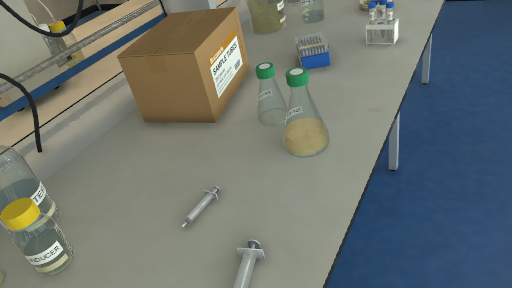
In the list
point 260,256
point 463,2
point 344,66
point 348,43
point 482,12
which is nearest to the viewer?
point 260,256

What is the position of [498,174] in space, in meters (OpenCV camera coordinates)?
(1.166, 0.147, 1.893)

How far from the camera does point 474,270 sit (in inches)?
59.99

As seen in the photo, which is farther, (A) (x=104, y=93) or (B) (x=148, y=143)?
(A) (x=104, y=93)

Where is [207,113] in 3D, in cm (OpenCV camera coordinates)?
(-12.4, -7.8, 100.9)

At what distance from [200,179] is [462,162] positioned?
164.5 cm

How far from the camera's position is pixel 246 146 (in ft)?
2.994

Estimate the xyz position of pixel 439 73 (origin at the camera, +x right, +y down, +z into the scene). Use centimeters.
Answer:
(127.5, -49.0, 273.4)

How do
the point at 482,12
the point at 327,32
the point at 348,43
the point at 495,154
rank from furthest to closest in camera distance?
1. the point at 482,12
2. the point at 495,154
3. the point at 327,32
4. the point at 348,43

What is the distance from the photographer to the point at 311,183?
772 mm

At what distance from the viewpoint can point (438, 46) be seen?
3.056 meters

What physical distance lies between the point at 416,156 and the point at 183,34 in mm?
1547

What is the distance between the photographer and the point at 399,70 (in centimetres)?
106.1

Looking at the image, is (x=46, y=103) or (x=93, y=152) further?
(x=46, y=103)

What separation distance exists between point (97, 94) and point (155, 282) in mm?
861

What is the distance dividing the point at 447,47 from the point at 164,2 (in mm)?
2363

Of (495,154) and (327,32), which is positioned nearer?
(327,32)

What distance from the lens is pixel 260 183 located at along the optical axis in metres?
0.800

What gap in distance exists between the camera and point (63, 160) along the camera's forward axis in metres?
1.024

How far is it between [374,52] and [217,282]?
846 millimetres

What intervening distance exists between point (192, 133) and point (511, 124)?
1953 millimetres

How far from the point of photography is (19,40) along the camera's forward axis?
1.257 m

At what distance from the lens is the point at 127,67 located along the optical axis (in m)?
0.993
